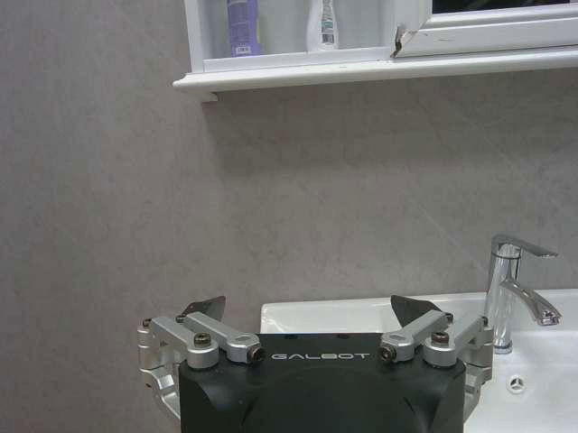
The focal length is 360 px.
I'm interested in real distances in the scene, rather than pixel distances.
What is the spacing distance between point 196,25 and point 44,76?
31.3cm

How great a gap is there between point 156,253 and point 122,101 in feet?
0.888

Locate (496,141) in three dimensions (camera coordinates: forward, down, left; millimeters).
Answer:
(596, -134, -347)

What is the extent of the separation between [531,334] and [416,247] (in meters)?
0.250

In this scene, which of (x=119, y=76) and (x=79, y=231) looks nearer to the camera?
(x=119, y=76)

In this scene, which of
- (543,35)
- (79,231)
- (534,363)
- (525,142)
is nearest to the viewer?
(543,35)

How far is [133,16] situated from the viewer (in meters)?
0.576

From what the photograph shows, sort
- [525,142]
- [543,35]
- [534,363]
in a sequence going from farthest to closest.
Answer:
[525,142] → [534,363] → [543,35]

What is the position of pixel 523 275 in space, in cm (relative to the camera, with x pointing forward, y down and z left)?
(64.2, 10.0, -42.4)

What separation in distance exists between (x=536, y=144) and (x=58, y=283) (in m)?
0.897

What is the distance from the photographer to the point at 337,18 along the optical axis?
56.7 centimetres

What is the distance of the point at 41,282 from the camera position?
67.6 cm

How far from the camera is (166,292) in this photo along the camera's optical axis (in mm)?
670

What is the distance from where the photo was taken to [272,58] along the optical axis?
0.486 metres

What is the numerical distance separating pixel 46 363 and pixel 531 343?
91.1 centimetres

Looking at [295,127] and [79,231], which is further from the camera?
[79,231]

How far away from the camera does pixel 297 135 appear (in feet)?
1.980

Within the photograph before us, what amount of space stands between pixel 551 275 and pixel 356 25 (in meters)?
0.558

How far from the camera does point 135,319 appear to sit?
68.7 cm

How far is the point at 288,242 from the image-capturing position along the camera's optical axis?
0.642 metres

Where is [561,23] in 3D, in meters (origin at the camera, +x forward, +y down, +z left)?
(0.453, -0.253, -0.346)

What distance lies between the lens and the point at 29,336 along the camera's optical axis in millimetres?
701
